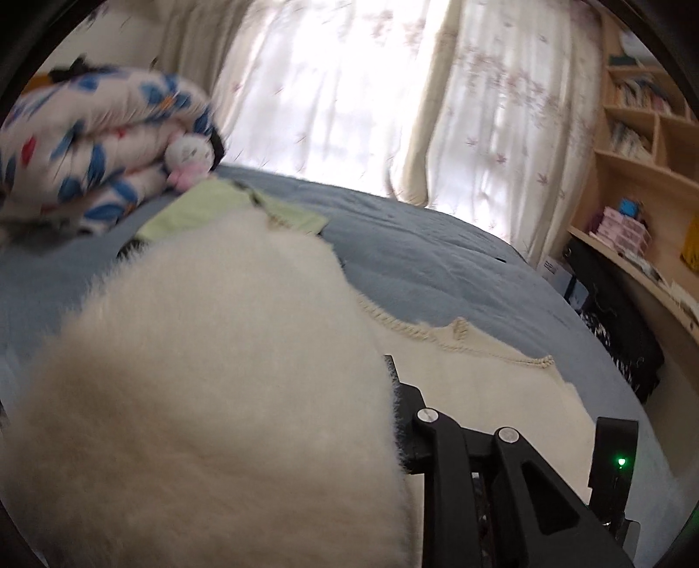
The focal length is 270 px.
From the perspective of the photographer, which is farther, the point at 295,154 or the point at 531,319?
the point at 295,154

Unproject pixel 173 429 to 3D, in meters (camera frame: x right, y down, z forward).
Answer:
(-0.040, 0.031, 0.047)

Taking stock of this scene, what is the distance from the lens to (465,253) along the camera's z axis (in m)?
0.767

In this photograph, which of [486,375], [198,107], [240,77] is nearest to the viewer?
[486,375]

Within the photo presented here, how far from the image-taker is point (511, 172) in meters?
1.063

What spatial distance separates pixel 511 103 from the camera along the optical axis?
0.885 m

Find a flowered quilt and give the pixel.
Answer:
(88,144)

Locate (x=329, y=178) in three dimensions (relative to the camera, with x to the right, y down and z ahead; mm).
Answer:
(-82, -547, 1159)

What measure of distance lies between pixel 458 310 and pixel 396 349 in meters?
0.235

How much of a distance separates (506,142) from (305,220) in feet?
3.911

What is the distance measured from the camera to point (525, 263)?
943 millimetres

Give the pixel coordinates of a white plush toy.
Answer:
(190, 155)

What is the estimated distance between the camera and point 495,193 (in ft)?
3.845

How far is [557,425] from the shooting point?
25.8 centimetres

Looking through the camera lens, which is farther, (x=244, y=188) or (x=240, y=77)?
(x=240, y=77)

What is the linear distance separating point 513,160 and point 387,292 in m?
1.155

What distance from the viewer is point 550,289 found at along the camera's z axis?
747 mm

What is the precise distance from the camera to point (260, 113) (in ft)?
3.119

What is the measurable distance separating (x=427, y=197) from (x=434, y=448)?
1245 millimetres
